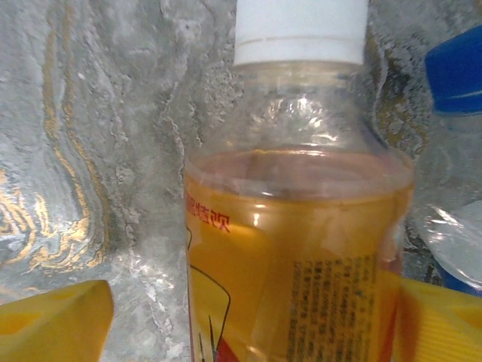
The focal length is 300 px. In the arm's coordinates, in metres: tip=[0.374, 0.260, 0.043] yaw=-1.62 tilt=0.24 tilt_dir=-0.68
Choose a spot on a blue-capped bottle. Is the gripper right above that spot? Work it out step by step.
Blue-capped bottle: pixel (456, 216)
Spot straight below the gripper: (235, 255)
Offset right in the picture ≈ 0.063 m
Offset up in the picture ≈ 0.024 m
Picture right, in the arm's axes = (cos(yaw), sin(yaw)) = (cos(-1.62), sin(-1.62)) = (-0.049, -0.999)
Picture up, in the arm's axes = (-sin(yaw), cos(yaw)) = (0.999, -0.049)
Move = offset right × picture right + offset up × picture up = 0.063 × (-0.049, -0.999) + 0.024 × (0.999, -0.049) = (0.021, -0.064) m
New position = tip + move = (0.374, 0.260) + (0.021, -0.064) = (0.395, 0.196) m
Length of the move = √(0.021² + (-0.064)²) = 0.067 m
Lined up (within 0.02 m)? 0.067 ≥ 0.02, so no
